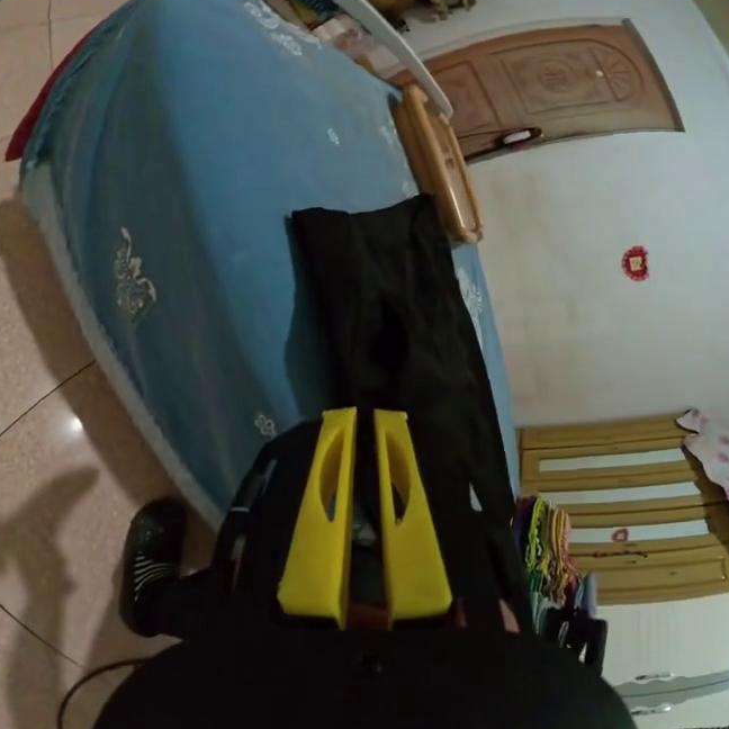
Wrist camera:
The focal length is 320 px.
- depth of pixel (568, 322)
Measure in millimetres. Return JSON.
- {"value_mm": 3003}
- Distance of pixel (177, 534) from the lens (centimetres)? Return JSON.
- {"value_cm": 70}
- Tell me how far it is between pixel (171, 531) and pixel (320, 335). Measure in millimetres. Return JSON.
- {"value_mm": 759}
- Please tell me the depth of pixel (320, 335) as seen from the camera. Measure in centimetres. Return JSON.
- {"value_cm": 34}
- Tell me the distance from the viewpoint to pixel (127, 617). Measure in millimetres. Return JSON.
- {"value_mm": 509}
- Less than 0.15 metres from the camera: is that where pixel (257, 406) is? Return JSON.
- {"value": false}
